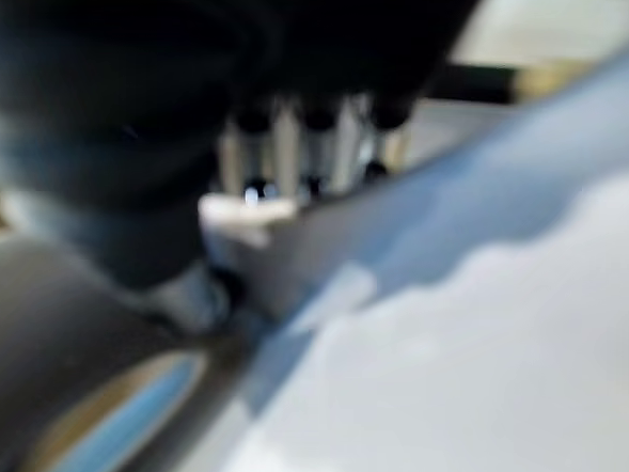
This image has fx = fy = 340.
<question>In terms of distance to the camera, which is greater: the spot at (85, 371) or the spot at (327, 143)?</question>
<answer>the spot at (327, 143)</answer>
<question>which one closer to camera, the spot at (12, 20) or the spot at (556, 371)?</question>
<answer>the spot at (12, 20)</answer>
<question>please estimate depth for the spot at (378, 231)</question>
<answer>approx. 11.4 cm</answer>
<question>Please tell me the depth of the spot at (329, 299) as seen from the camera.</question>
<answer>approx. 11.6 cm</answer>
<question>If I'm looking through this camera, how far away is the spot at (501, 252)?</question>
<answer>approx. 11.2 cm</answer>
